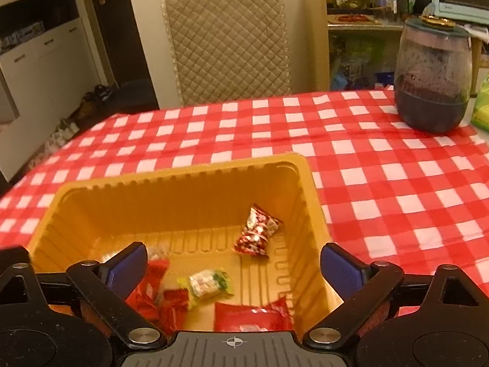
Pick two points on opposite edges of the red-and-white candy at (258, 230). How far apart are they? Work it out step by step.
Real span ≈ 4.4 cm
Opposite edges: (248, 254), (266, 213)
Apparent span = sqrt((266 - 248)^2 + (254 - 213)^2) = 45 px
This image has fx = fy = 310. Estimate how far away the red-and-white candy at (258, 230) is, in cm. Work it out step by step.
Distance = focal length * real span / apparent span = 310 * 4.4 / 45 = 30.3 cm
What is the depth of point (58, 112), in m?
2.330
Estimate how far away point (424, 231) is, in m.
0.269
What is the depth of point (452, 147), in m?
0.364
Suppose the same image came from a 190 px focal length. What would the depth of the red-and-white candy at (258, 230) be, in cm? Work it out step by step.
Distance = focal length * real span / apparent span = 190 * 4.4 / 45 = 18.6 cm
